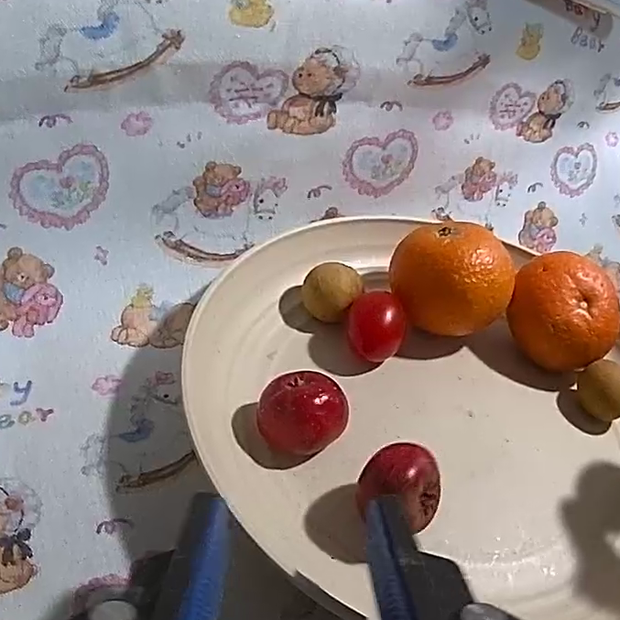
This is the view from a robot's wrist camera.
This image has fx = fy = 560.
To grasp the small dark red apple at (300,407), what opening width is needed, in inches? 1.1 inches
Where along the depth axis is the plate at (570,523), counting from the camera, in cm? 16.6 centimetres
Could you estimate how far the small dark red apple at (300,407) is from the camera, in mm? 163 millimetres
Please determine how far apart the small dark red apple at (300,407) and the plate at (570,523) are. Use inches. 3.9 inches
